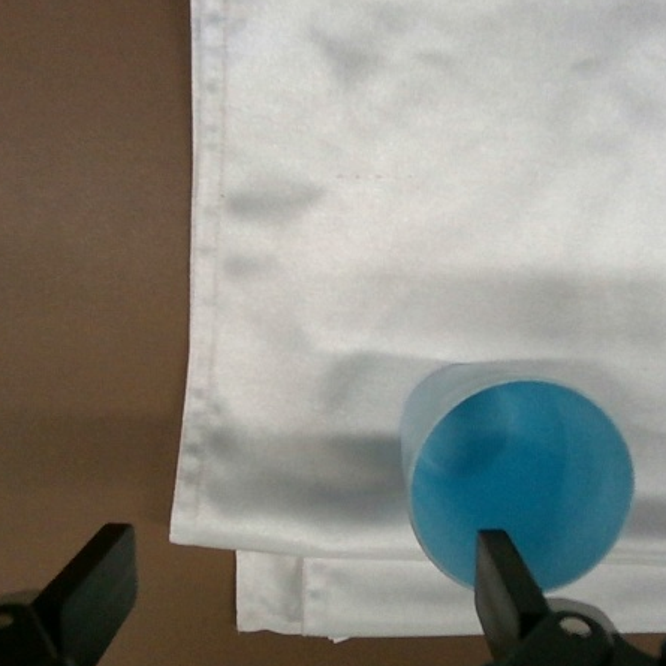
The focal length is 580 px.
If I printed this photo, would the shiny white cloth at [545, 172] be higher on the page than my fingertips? yes
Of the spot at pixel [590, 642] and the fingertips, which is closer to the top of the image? the fingertips
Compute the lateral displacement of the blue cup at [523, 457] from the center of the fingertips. 0.093 meters to the right
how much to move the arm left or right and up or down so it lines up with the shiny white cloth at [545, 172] 0.101 meters to the right, 0.126 meters up
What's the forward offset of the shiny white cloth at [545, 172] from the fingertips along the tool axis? 0.107 meters
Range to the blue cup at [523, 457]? 0.265 meters
